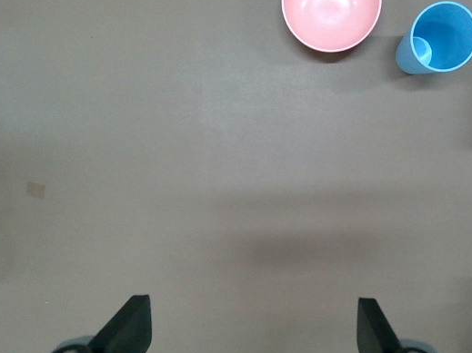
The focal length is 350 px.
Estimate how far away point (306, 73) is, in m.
0.537
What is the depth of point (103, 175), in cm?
56.1
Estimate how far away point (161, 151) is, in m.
0.555
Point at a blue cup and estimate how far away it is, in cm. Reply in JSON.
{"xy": [437, 39], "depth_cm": 49.8}
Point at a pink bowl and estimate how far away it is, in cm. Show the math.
Pixel: (330, 3)
Opposite edges: (281, 5), (381, 5)
Apparent size = 381 - 281 = 100 px
Actual size ≈ 13.6 cm
Depth = focal length × actual size / apparent size = 350 × 13.6 / 100 = 47.6 cm
